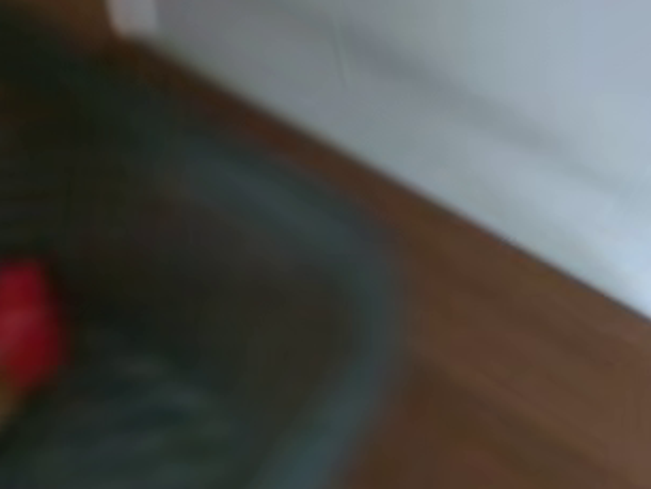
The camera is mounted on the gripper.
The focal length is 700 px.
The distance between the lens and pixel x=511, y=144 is 580 mm.
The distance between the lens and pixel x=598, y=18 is 459 mm.
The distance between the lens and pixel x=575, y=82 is 504 mm.
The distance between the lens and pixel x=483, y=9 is 499 mm.
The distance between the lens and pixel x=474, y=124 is 585 mm.
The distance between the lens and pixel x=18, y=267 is 497 mm.
